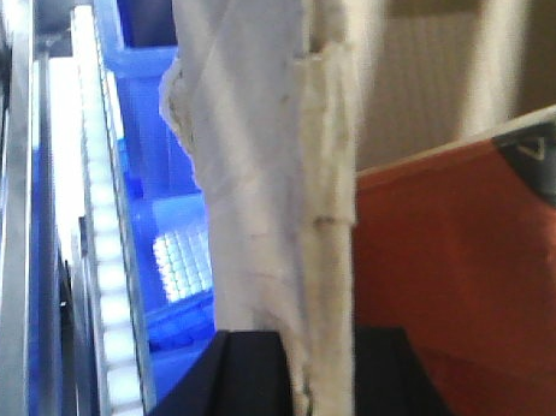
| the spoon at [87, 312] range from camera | No spoon in view |
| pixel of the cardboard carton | [253, 116] |
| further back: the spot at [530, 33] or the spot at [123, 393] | The spot at [123, 393] |
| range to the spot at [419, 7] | 11.4 in |
